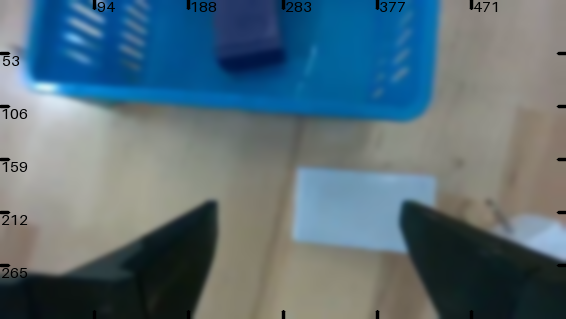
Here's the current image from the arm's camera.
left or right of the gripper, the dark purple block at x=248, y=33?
left
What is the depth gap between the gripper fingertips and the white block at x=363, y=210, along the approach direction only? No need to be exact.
3 cm
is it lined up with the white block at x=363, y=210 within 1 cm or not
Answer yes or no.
no
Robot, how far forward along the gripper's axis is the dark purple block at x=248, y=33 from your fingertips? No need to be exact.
6 cm
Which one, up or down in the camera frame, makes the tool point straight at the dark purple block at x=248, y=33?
up
